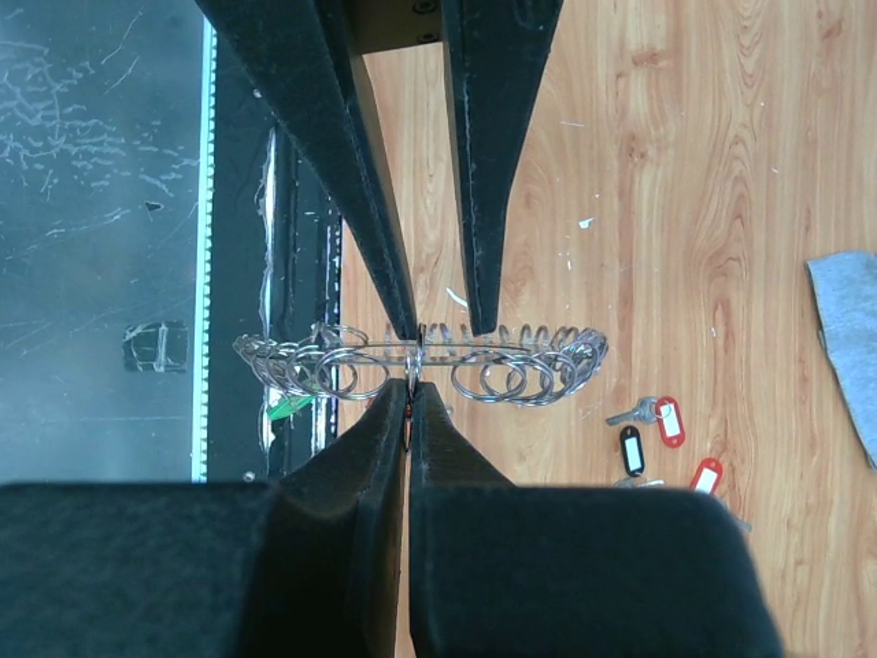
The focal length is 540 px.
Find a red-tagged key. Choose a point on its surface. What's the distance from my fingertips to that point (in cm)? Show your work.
Where the fingertips would meet: pixel (411, 396), depth: about 14.9 cm
Red-tagged key: pixel (668, 414), depth: about 49.9 cm
Ahead = object depth - fingertip depth = 49.9 - 14.9 = 35.0 cm
Right of the fingertips: about 22.6 cm
Down from the fingertips: about 6.4 cm
Straight-line distance = sqrt(ahead^2 + right^2 + down^2) = sqrt(35.0^2 + 22.6^2 + 6.4^2) = 42.2 cm
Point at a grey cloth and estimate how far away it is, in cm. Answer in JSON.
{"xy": [844, 277], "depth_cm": 49.5}
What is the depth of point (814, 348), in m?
0.506
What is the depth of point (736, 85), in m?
0.504
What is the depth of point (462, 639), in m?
0.028
